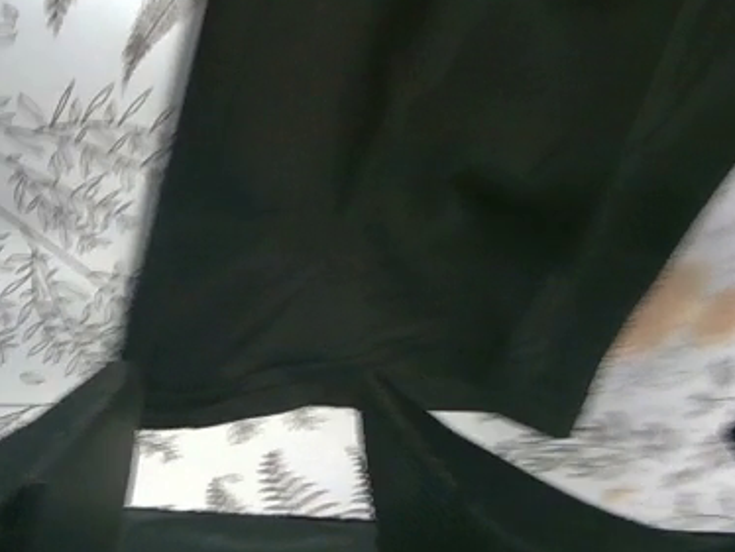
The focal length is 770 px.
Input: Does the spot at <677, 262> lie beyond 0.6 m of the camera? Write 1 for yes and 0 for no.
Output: 0
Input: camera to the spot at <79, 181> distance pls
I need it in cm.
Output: 16.5 cm.
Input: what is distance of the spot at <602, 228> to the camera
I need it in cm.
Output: 24.4 cm.
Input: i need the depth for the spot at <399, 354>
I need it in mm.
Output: 241 mm.
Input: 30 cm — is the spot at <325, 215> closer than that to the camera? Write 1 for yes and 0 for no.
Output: 1
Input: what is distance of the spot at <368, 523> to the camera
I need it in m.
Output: 0.289 m.
